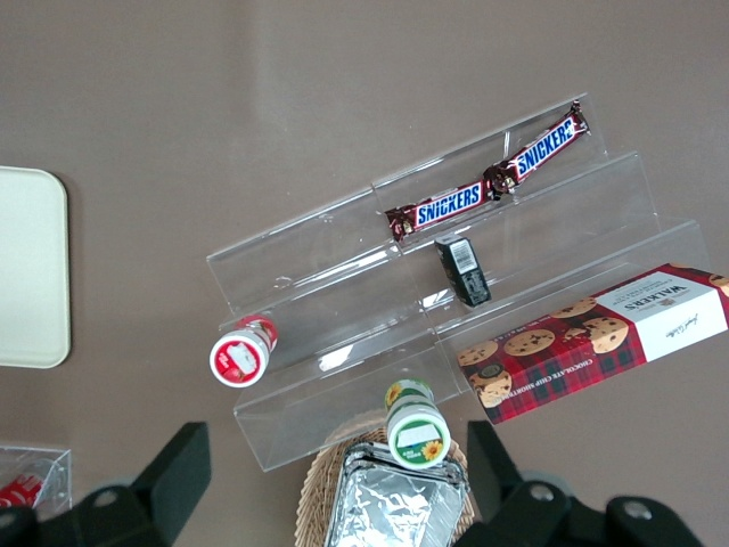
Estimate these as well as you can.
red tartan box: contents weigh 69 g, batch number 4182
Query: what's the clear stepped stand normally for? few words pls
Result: Displaying or organising small items
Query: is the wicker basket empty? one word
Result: No
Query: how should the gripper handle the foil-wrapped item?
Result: Grip it gently by the sides so the foil doesn't tear or crumple.
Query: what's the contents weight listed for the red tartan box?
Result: The contents of the red tartan box are listed at 69 g.
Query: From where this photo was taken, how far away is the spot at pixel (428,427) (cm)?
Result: Its depth is about 34.0 cm.
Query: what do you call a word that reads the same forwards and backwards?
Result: It's called a palindrome.
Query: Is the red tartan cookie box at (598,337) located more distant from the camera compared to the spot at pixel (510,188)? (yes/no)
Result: No
